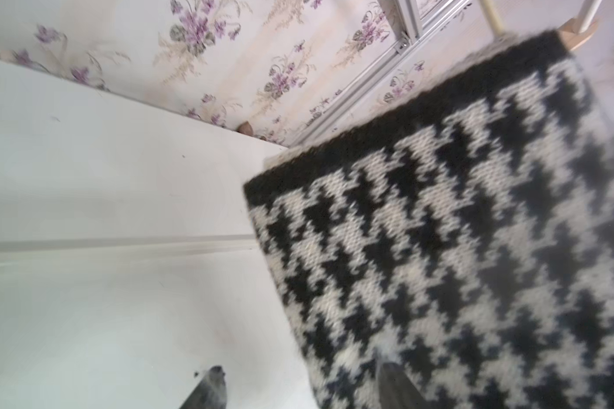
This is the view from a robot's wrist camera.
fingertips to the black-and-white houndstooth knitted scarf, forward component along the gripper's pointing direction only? The black-and-white houndstooth knitted scarf is 65 mm ahead.
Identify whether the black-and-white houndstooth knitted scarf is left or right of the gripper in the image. Right.
